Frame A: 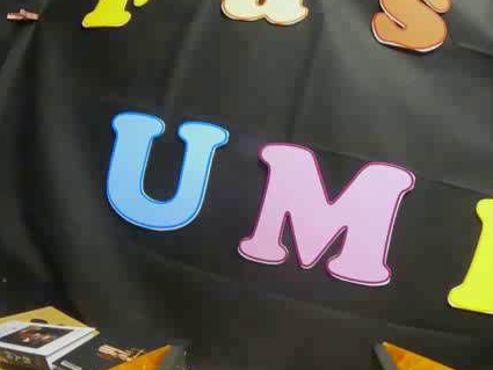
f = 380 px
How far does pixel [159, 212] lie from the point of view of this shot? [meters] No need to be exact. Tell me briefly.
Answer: The photo places pixel [159, 212] at a depth of 0.90 m.
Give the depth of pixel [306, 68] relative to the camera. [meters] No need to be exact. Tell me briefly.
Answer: The camera is separated from pixel [306, 68] by 0.83 m.
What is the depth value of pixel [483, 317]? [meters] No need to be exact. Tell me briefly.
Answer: Pixel [483, 317] is at a depth of 0.69 m.
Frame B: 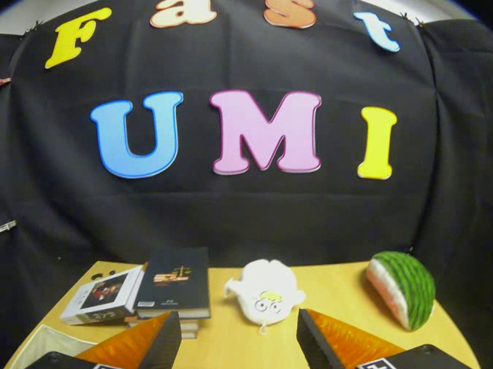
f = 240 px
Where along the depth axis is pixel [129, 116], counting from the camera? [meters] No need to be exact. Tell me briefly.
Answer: The photo places pixel [129, 116] at a depth of 0.68 m.
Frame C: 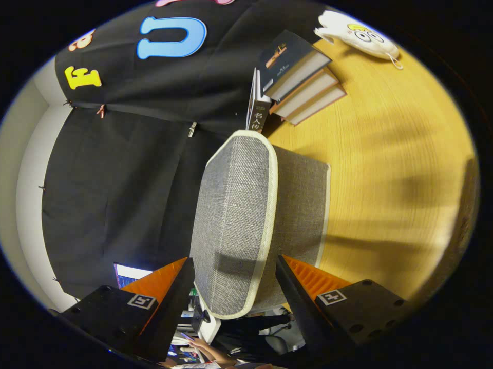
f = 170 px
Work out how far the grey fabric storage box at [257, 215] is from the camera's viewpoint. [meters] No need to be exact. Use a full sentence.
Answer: The z-distance from the camera to the grey fabric storage box at [257, 215] is 0.16 m.
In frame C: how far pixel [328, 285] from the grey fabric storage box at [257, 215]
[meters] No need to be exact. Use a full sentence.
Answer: From pixel [328, 285] to the grey fabric storage box at [257, 215] it is 0.10 m.
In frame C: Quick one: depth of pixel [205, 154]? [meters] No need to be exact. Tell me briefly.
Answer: In camera coordinates, pixel [205, 154] has a depth of 1.05 m.
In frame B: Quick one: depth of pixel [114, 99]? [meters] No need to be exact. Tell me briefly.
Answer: The photo places pixel [114, 99] at a depth of 0.66 m.
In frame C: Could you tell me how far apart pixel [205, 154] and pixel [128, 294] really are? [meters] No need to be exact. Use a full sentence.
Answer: In the real scene, pixel [205, 154] and pixel [128, 294] are separated by 1.06 m, point to point.
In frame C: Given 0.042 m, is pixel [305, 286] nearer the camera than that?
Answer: No.
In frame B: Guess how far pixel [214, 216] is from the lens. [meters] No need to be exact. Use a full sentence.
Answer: Relative to the camera, pixel [214, 216] sits at a depth of 0.78 m.
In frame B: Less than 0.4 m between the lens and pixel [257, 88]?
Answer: No.
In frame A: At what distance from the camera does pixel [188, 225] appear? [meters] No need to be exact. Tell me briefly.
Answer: Pixel [188, 225] has a depth from the camera of 0.88 m.
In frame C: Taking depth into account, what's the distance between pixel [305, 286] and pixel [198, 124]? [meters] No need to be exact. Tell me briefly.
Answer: distance from pixel [305, 286] to pixel [198, 124] is roughly 1.14 m
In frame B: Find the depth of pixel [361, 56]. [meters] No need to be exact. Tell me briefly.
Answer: Pixel [361, 56] appears at a camera distance of 0.66 m.
